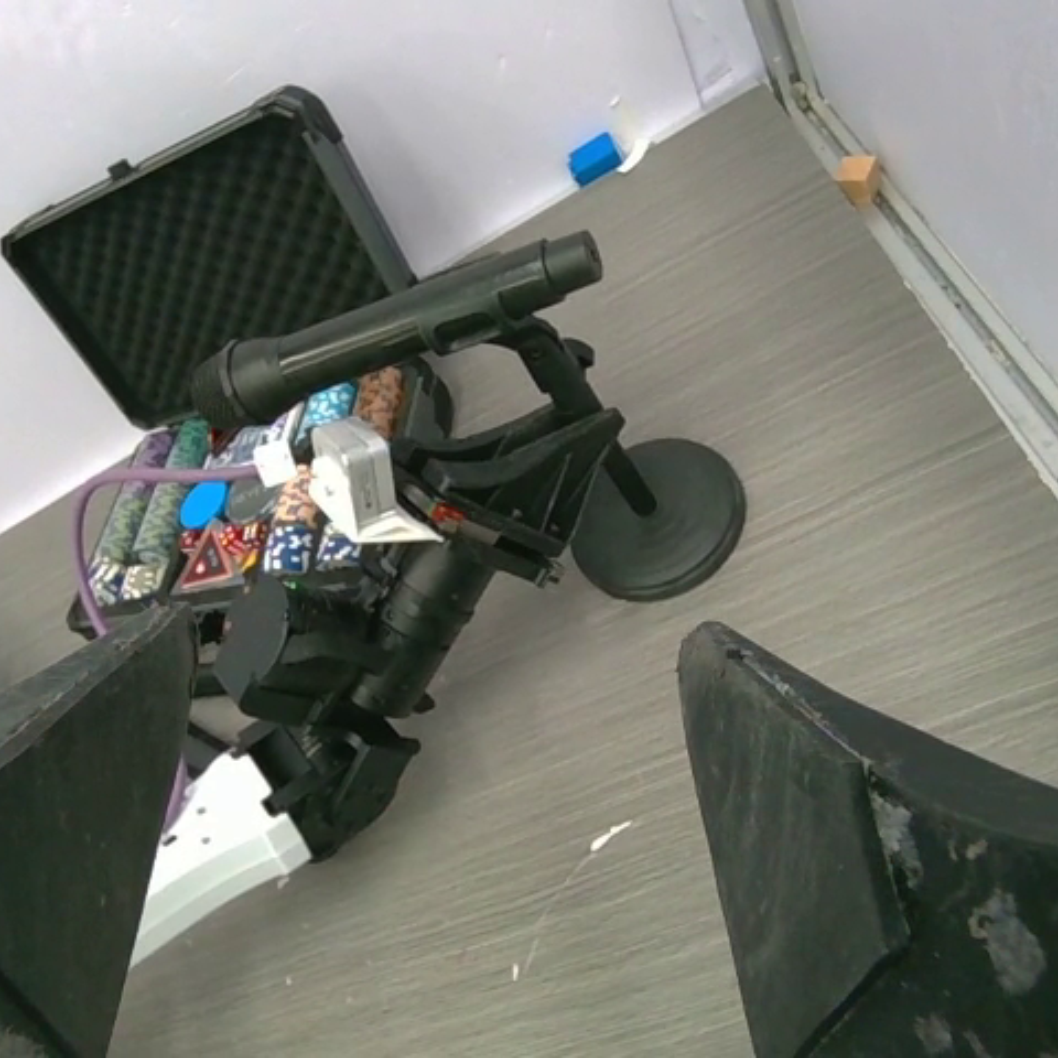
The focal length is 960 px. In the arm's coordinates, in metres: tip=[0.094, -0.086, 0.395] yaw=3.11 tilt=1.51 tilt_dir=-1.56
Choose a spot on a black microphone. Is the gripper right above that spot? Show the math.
Black microphone: pixel (455, 309)
Where the gripper would land: (901, 1000)
Gap right in the image ≈ -0.091 m
Gap up in the image ≈ 0.276 m
Image right, in the arm's axes = (cos(yaw), sin(yaw)) = (cos(3.11), sin(3.11)) = (-1.000, 0.032)
Image up, in the arm's axes = (-sin(yaw), cos(yaw)) = (-0.032, -1.000)
Move = gap right × image right + gap up × image up = -0.091 × (-1.000, 0.032) + 0.276 × (-0.032, -1.000) = (0.082, -0.279) m
Goal = tip + move = (0.094, -0.086) + (0.082, -0.279) = (0.176, -0.365) m
Distance to move = √(0.082² + (-0.279)²) = 0.291 m
Lined up (within 0.02 m)? 0.291 ≥ 0.02, so no
